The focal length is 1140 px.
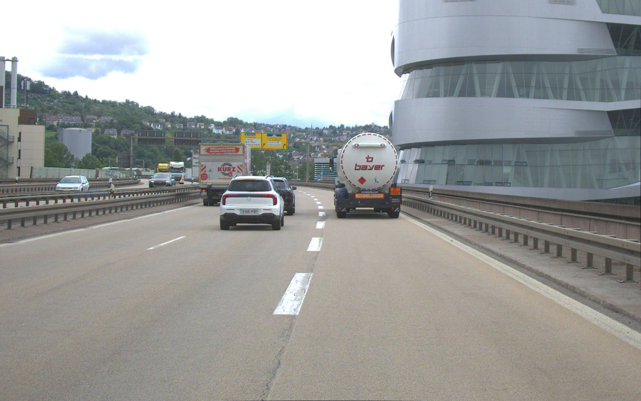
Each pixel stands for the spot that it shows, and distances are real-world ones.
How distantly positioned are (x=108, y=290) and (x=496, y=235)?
15.8 metres

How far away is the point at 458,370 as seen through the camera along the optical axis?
9.32 metres

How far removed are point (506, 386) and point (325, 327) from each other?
363 centimetres

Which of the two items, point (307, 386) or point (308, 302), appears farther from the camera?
point (308, 302)

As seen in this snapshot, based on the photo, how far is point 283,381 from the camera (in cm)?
887

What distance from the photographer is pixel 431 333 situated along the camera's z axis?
1154 centimetres

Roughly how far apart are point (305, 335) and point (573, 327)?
2.93 meters

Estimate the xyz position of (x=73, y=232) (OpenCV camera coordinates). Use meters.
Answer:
(-6.68, 0.98, 31.14)

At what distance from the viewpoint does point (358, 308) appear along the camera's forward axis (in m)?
13.8

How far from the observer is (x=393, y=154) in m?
44.1

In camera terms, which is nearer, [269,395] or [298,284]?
[269,395]

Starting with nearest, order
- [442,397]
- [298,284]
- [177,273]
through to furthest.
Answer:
[442,397], [298,284], [177,273]

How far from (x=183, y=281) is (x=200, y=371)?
7.96 metres

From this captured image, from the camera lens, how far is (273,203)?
33.8m

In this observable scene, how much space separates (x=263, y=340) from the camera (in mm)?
11025

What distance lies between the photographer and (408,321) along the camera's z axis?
12607mm

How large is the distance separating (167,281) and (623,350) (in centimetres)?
831

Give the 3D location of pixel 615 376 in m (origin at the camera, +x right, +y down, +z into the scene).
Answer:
(2.36, 1.42, 9.10)

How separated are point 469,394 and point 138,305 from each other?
6.51 m

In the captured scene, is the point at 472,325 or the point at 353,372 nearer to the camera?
the point at 353,372

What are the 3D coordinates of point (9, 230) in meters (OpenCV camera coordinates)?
(-8.15, 0.88, 30.18)

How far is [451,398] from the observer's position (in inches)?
321

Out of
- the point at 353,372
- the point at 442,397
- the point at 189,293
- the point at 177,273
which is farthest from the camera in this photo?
the point at 177,273
